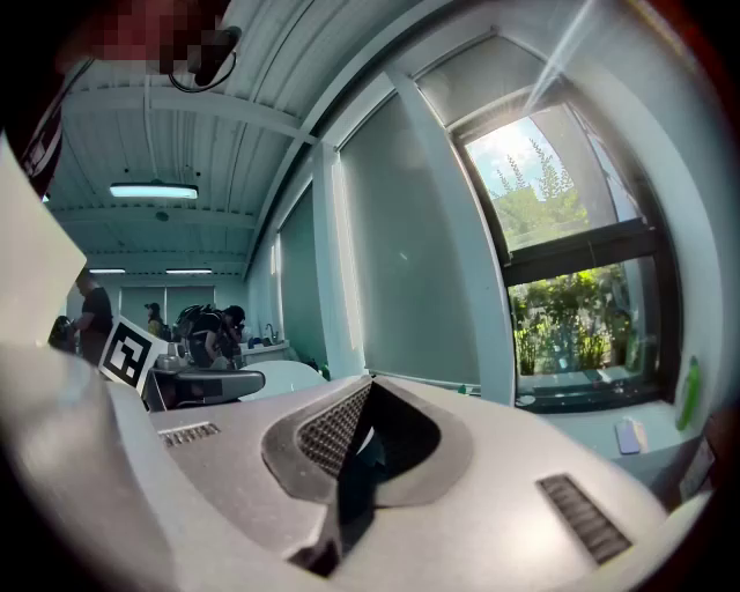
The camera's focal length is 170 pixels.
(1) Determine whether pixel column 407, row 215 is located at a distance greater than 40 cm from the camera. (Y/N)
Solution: Y
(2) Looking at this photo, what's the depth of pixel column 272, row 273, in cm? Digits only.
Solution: 234
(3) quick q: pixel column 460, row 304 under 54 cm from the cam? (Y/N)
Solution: N
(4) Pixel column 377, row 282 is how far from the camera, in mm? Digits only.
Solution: 1029
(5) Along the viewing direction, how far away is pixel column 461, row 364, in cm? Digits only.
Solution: 68
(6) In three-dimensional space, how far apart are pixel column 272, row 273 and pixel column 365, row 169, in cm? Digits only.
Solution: 197
